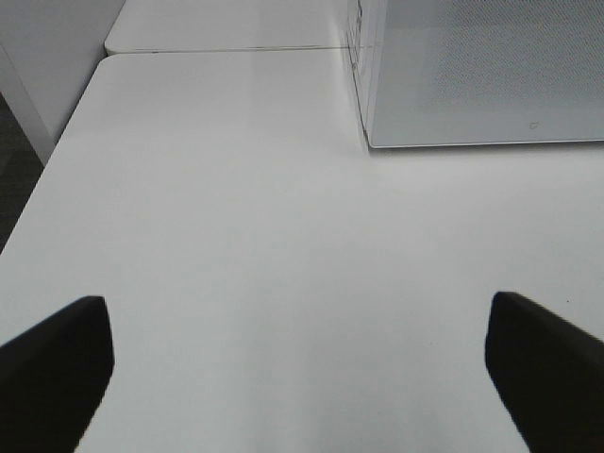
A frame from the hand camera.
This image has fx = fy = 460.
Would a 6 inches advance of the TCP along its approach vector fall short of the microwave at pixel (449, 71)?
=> yep
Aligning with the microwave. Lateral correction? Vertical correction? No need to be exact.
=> right by 5 inches; up by 2 inches
